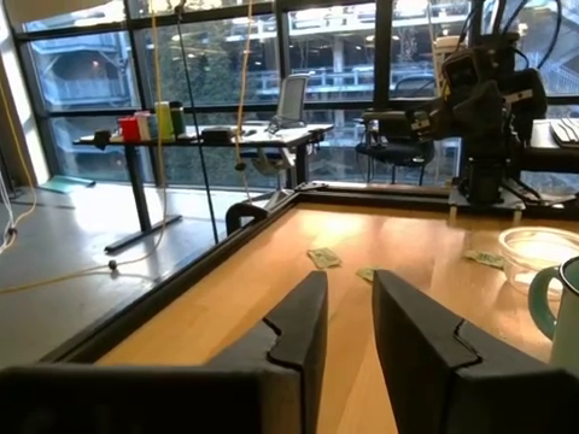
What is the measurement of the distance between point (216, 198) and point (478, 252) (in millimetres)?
3038

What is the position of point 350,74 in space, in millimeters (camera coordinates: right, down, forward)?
(477, -1113, 3027)

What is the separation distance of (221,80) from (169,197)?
1.172m

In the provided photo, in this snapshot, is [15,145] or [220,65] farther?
[15,145]

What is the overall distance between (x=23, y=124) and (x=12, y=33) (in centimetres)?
85.1

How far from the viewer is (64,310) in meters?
2.117

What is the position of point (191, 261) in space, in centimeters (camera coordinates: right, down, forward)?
(-13.5, 6.1, 54.8)

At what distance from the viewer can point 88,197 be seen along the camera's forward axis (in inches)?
163.55

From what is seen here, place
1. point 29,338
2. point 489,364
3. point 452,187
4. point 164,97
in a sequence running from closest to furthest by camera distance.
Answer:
point 489,364
point 452,187
point 29,338
point 164,97

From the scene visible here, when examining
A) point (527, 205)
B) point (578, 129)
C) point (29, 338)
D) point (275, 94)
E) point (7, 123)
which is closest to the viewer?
point (527, 205)

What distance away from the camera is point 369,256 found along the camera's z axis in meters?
0.576

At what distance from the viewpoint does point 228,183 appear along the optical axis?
11.670ft

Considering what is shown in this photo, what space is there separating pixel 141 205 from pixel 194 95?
1147 millimetres

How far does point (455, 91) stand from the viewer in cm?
57.5

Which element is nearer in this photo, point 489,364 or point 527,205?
point 489,364

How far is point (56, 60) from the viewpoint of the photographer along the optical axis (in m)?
3.882

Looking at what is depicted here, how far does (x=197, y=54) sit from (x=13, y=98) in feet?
6.445

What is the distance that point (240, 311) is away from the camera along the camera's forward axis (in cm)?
45.2

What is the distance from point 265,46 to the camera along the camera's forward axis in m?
3.171

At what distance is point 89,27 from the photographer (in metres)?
3.644

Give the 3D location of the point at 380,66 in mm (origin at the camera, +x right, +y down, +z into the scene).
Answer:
(242, -398, 1026)

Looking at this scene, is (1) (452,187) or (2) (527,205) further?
(1) (452,187)

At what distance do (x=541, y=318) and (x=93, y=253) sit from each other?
2.919 metres
